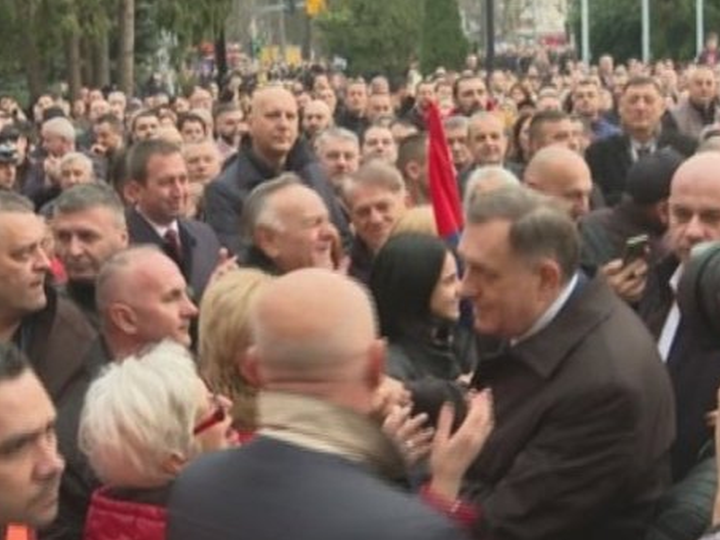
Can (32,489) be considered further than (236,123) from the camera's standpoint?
No

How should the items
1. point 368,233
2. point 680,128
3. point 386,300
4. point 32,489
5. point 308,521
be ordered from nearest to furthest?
point 308,521 → point 32,489 → point 386,300 → point 368,233 → point 680,128

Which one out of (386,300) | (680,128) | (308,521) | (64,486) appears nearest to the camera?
(308,521)

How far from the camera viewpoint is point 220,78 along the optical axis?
36.1 meters

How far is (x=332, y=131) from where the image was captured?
11439 millimetres

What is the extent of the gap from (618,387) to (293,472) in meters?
1.35

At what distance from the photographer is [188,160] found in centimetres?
1137

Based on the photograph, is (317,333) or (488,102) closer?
(317,333)

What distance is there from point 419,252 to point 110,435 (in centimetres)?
217

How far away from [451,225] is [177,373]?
4.35 m

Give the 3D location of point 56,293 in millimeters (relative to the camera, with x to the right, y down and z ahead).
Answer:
(-1006, 80, 6148)

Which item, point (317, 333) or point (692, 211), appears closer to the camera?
point (317, 333)

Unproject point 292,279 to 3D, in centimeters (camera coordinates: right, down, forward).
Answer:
(-11, 2, 313)

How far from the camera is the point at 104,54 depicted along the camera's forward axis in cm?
3530

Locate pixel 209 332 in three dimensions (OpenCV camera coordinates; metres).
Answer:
(-0.40, 0.16, 4.89)

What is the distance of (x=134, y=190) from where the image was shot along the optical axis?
8.83m

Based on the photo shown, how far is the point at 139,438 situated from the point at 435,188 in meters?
5.06

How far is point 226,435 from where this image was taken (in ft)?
13.3

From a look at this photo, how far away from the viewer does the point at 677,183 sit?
6.41 m

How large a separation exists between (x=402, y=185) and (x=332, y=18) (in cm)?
4793

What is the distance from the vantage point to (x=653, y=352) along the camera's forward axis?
427 centimetres

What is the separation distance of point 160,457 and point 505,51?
49886mm

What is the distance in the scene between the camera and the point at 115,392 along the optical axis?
3.86m
